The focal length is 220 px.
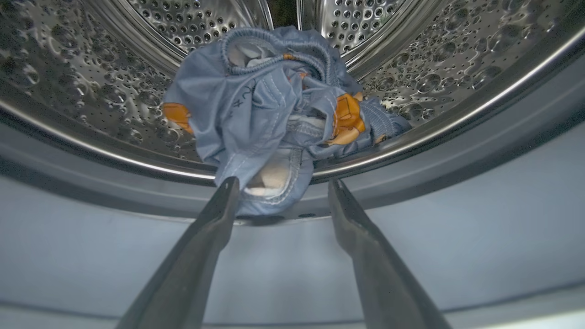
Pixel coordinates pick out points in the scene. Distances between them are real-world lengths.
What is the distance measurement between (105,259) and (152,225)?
2.8 cm

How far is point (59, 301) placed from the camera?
0.337ft

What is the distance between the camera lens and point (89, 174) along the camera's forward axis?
141 millimetres

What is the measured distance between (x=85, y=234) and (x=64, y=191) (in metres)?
0.032

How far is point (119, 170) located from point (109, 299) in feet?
0.252

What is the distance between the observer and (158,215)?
142 millimetres

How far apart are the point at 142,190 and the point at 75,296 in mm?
64

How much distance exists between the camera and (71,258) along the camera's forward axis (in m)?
0.113

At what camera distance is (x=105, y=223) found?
0.428 feet

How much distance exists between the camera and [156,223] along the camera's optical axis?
0.138 m

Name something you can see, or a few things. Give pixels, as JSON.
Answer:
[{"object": "clothes", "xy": [269, 114]}]

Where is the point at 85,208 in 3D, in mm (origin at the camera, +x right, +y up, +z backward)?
(-123, -30, -131)

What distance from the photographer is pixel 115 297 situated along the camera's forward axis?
0.111 m

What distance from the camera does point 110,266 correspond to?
118 mm

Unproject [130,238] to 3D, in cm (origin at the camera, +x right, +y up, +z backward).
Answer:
(-9.4, -4.7, -13.0)
